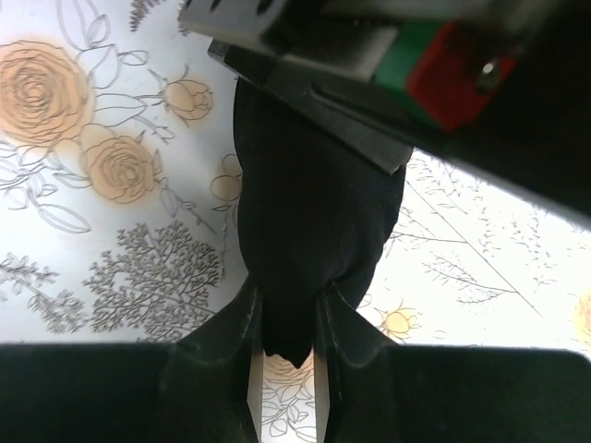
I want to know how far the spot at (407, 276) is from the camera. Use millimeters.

173 mm.

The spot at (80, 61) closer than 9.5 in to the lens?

yes

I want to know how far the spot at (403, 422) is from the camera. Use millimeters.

Around 30 mm.

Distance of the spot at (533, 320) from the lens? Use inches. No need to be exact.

Its depth is about 7 in.

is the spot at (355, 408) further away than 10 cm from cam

no

